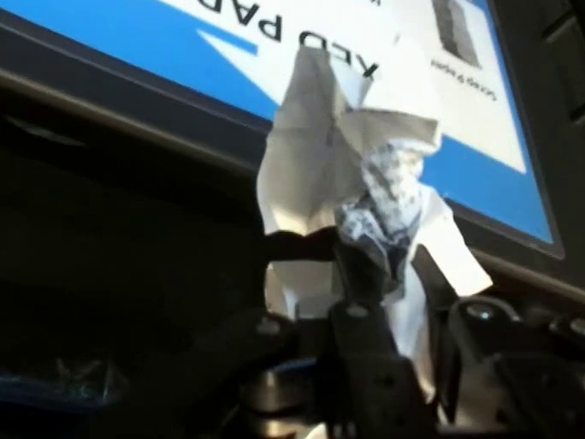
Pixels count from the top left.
Of point (555, 212) and the crumpled paper wad at (309, 143), the one in front from the camera's view is the crumpled paper wad at (309, 143).
Of point (534, 420) and point (386, 279), the one in front from the camera's view is point (534, 420).
Of point (433, 133) and point (455, 122), the one in front from the camera's view is point (433, 133).
Of point (534, 1) and point (401, 284), the one in front from the camera's view is point (401, 284).
Point (433, 133) lies at a distance from the crumpled paper wad at (309, 143) of about 0.032 m.
The segment joining point (555, 212) and point (455, 122) has a length of 0.068 m.
Measured point to point, point (386, 279) and point (401, 284) are 0.004 m apart.
